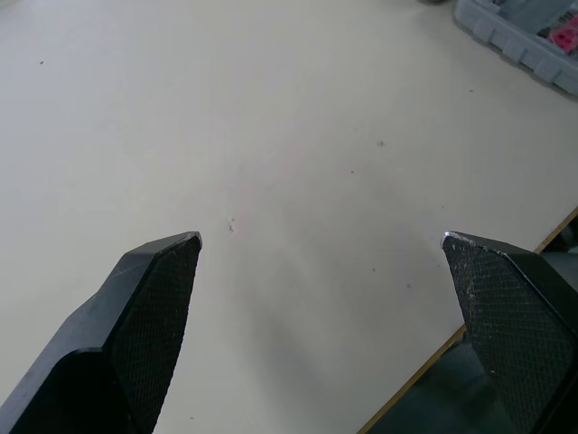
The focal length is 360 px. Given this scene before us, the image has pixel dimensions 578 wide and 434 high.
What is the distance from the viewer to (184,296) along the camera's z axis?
0.088 metres

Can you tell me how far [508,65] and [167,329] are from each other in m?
0.270

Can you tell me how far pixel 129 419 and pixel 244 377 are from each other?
0.085 m

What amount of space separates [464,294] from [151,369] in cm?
7.5

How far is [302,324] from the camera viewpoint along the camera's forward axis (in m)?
0.155

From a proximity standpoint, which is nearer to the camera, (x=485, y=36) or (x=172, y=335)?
(x=172, y=335)

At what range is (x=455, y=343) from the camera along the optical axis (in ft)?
0.514

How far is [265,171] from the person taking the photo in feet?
0.637

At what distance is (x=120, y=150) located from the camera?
0.207m

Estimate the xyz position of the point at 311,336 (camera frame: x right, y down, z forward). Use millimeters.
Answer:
(10, 53, 153)

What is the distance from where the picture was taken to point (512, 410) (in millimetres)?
69

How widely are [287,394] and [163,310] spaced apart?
0.089 m

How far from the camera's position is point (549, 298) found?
6.2cm

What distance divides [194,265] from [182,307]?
0.013m

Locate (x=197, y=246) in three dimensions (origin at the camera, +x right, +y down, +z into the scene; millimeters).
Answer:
(-25, 8, 96)

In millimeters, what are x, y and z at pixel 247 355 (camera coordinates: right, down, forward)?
(-17, 58, 146)

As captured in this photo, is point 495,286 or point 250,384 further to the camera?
point 250,384

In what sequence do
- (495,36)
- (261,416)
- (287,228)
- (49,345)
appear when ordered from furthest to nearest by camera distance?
(495,36) → (287,228) → (261,416) → (49,345)

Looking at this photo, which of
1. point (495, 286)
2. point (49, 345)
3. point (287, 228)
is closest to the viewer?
point (49, 345)

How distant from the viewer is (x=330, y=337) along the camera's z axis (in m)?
0.154

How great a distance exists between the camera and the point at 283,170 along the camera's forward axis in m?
0.195

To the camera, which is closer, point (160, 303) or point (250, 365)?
point (160, 303)

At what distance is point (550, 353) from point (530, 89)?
0.756 ft
